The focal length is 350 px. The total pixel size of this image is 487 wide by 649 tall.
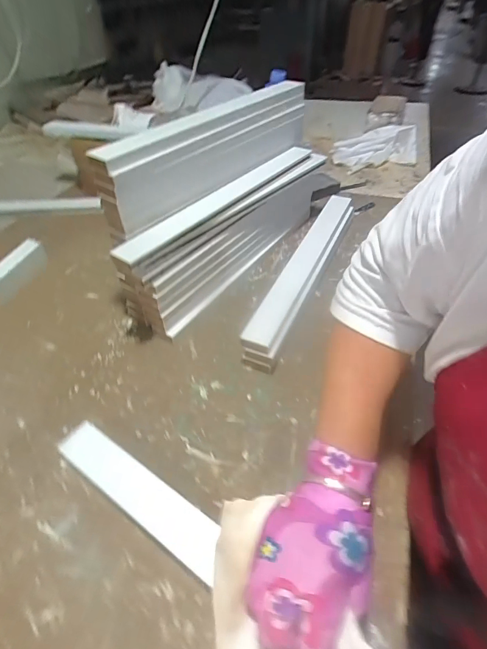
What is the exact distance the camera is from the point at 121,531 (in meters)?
0.340

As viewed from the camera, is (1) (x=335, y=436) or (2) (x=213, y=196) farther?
(2) (x=213, y=196)

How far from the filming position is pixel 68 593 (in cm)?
30.9

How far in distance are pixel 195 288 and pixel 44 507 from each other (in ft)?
1.058

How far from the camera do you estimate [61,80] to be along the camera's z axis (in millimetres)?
1571

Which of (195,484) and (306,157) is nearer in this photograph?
(195,484)

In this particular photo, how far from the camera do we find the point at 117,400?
1.472 ft

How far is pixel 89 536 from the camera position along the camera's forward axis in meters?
0.339

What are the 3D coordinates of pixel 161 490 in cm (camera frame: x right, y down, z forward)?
(-8.2, 16.5, 35.0)

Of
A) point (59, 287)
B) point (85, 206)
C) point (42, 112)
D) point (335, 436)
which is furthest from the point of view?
point (42, 112)

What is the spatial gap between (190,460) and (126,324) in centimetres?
24.9

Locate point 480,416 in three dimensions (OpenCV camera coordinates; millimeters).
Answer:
(138, 53, 205)

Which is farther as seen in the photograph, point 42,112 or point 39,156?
point 42,112

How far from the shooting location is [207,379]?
467 millimetres

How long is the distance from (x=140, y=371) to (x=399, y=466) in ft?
1.097

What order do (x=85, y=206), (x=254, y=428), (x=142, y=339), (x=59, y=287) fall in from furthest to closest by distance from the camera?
(x=85, y=206) → (x=59, y=287) → (x=142, y=339) → (x=254, y=428)

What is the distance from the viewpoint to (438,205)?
0.769 feet

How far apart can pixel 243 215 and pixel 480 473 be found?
0.458m

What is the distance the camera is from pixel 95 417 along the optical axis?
1.415 ft

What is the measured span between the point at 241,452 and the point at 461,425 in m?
0.236

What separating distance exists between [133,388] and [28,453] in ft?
0.436

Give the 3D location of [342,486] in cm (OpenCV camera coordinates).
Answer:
(8.0, 13.1, 28.4)

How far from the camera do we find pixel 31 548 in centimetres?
33.4
